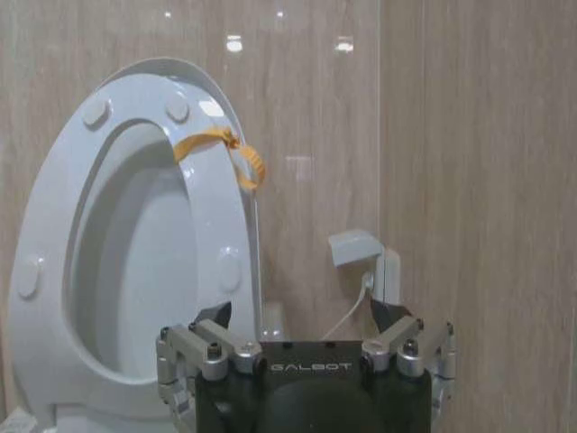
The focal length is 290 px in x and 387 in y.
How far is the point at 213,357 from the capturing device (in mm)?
137

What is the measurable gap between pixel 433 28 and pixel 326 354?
1.797ft

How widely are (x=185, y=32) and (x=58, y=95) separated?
0.363 metres

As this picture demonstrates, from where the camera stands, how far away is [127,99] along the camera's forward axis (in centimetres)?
45.0

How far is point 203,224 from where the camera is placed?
1.410 ft

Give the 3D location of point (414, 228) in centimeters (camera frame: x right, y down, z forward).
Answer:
(24.8, 0.9, 59.3)

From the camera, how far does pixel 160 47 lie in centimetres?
77.9

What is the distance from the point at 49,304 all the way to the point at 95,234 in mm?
95

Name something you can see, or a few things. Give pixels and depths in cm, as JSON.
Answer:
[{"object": "raised lid", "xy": [126, 262], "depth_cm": 51.2}]

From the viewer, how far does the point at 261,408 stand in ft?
0.386

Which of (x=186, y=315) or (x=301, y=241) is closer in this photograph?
(x=186, y=315)

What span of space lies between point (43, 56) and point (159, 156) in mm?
574

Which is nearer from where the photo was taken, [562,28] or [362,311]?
[562,28]

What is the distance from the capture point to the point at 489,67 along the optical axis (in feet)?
1.269

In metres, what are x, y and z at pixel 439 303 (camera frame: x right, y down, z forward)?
(0.252, 0.104, 0.500)

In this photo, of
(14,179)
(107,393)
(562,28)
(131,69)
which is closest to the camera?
(562,28)

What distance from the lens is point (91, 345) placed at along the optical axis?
1.547ft

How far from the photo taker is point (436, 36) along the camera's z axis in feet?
1.689
